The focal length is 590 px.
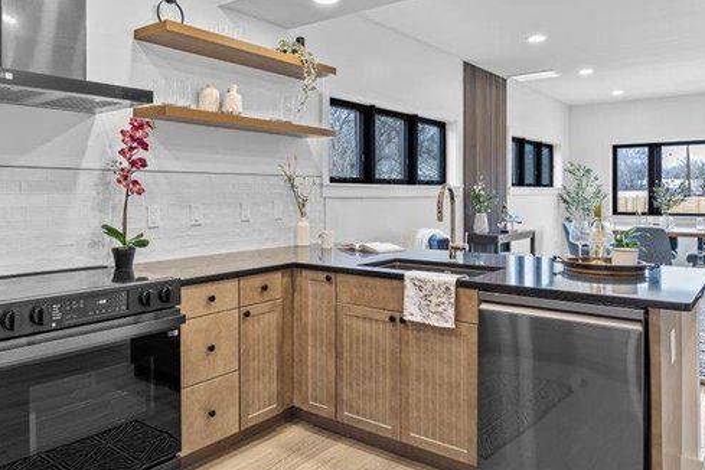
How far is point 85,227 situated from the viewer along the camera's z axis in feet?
9.20

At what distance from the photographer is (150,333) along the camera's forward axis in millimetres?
2372

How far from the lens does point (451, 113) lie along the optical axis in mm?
6257

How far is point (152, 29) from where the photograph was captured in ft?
9.47

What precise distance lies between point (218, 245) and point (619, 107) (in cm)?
852

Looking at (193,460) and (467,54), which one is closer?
(193,460)

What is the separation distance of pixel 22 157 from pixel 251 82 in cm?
159

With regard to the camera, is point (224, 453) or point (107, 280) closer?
point (107, 280)

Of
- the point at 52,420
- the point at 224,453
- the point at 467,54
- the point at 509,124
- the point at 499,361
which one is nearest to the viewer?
the point at 52,420

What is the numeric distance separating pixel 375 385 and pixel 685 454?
136 centimetres

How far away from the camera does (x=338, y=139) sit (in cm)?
477

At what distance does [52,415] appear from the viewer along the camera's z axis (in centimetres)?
206

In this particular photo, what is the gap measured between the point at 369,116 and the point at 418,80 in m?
0.93

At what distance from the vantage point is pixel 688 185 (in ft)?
31.1

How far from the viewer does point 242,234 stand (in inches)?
146

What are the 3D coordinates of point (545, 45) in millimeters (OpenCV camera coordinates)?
(1923, -1925, 5958)

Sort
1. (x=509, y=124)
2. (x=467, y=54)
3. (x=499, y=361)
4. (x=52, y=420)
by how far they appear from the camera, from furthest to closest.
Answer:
(x=509, y=124)
(x=467, y=54)
(x=499, y=361)
(x=52, y=420)

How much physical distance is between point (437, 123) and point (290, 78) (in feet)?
8.21

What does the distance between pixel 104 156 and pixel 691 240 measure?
9.28m

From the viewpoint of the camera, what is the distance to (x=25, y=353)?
1.95m

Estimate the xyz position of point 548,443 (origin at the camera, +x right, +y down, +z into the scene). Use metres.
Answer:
(0.75, 0.80, 2.40)

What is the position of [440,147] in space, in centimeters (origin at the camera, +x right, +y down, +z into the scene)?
(90, -93, 622)

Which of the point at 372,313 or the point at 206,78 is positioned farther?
the point at 206,78
